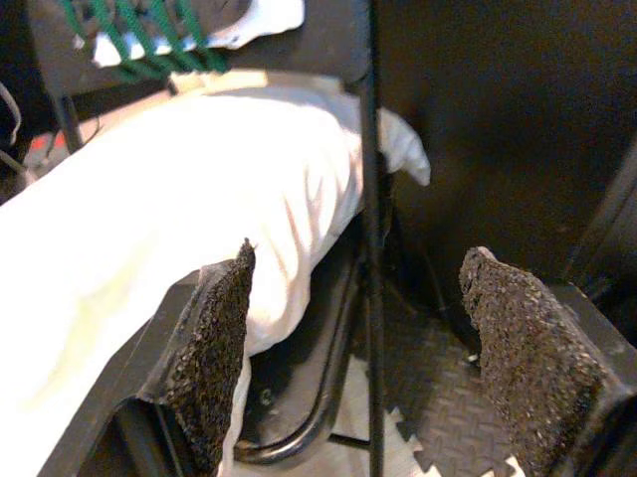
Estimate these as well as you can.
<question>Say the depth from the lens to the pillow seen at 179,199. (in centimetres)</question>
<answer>33.2 centimetres</answer>
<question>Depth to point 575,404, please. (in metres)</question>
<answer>0.064 metres</answer>
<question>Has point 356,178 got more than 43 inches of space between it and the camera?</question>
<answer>nope</answer>
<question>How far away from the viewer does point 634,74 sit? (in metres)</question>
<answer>0.294 metres</answer>
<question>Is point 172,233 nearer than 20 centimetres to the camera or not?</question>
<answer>nope</answer>
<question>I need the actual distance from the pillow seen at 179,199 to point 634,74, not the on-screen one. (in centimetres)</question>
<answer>35.9 centimetres</answer>
